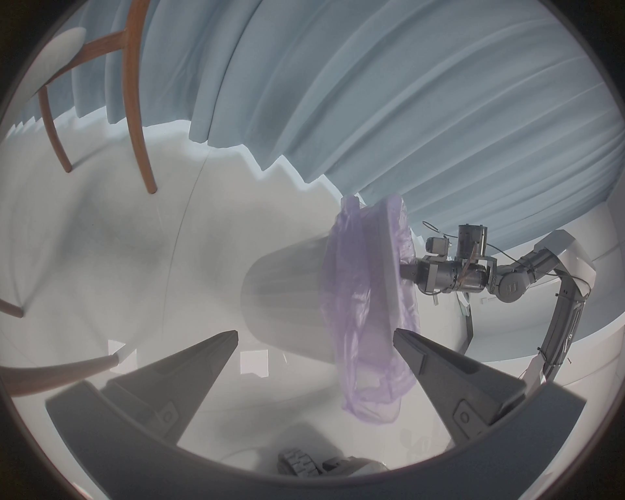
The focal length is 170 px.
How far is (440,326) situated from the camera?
3.792 feet

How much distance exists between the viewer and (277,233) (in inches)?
20.81

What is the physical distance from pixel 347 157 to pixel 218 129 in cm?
47.7

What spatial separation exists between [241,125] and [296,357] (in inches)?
28.27

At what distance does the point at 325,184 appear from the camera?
740 mm

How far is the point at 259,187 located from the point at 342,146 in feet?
1.016

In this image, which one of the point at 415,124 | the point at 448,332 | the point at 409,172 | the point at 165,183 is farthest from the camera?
the point at 448,332

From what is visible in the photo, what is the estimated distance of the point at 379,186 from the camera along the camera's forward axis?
2.393 ft

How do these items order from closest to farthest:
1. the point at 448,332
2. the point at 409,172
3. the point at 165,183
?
the point at 165,183
the point at 409,172
the point at 448,332

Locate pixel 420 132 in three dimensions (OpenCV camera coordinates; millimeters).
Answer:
(352, -384, 423)

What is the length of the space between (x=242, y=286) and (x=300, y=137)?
0.529 m

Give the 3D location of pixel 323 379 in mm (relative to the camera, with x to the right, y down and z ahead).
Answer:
(33, 401, 444)

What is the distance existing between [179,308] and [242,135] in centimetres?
54.8

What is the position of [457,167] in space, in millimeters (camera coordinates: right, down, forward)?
(667, -380, 576)

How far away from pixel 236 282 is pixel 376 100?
61.4cm

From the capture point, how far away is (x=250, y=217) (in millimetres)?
487

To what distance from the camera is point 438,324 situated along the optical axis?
112.8 centimetres

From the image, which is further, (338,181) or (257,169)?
(338,181)

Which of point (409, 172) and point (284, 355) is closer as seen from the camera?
point (284, 355)

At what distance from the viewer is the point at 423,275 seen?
0.249 m

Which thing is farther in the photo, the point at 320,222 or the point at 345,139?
the point at 320,222

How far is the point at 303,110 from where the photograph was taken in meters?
0.363

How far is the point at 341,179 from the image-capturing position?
69.3 centimetres
